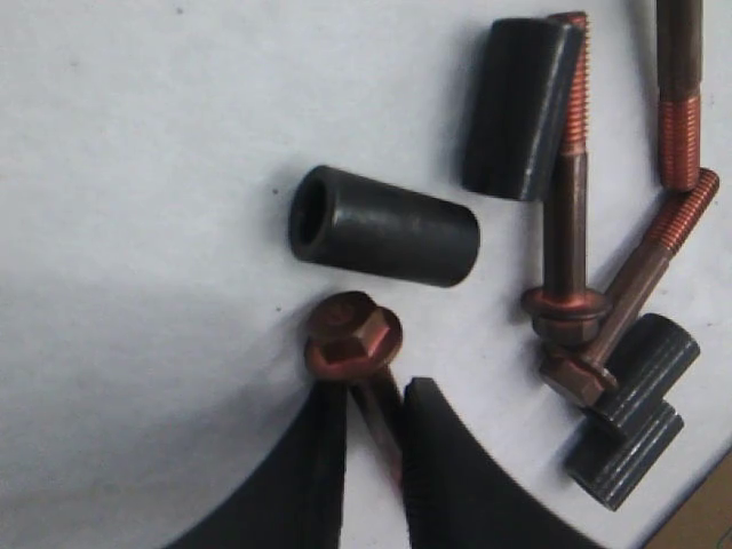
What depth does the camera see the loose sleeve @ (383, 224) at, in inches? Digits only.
4

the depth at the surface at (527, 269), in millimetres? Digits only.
140

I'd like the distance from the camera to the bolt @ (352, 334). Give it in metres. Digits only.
0.11

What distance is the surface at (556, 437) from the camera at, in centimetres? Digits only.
16

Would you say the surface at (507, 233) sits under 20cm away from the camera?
Yes

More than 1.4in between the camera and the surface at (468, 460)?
Yes

